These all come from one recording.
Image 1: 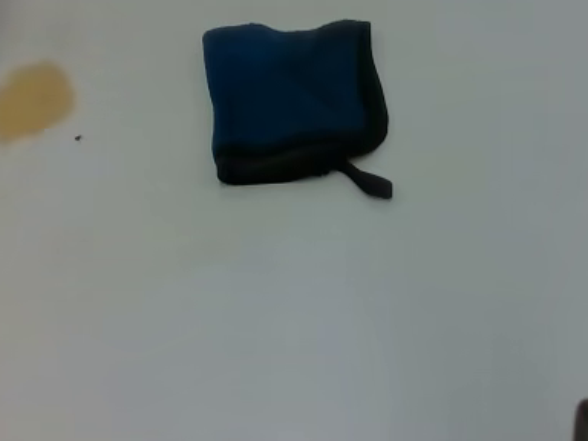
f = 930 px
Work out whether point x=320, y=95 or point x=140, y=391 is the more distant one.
point x=320, y=95
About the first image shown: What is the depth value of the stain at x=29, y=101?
612 millimetres
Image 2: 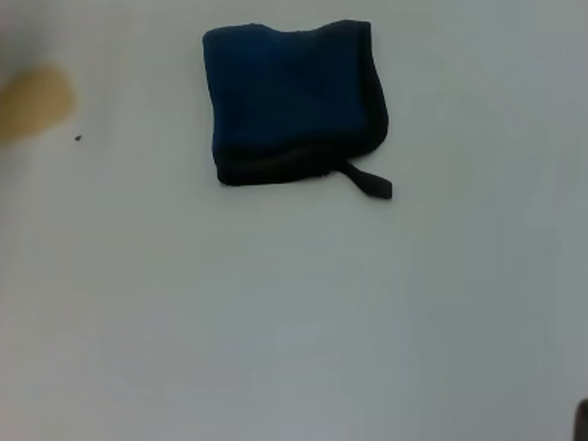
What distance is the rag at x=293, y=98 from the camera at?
576 millimetres
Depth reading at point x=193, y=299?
522 millimetres
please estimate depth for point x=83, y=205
564 millimetres
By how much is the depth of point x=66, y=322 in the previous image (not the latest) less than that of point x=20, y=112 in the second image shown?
87 millimetres
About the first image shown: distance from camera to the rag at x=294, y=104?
573 millimetres
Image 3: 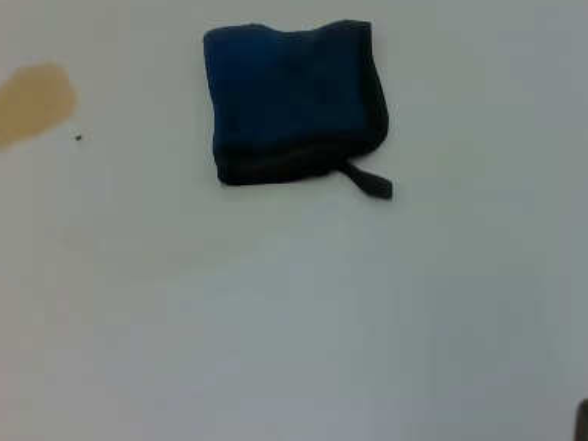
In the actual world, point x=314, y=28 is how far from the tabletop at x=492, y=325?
246 millimetres
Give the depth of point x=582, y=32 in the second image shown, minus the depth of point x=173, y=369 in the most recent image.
104 millimetres
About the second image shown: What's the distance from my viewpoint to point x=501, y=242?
522 millimetres
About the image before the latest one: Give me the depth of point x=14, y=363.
511 millimetres
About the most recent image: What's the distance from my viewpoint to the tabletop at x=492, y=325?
495 millimetres
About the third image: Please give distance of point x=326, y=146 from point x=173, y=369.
160 millimetres
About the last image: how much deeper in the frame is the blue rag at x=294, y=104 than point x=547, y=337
85 millimetres
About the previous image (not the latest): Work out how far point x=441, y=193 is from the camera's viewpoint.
544 millimetres
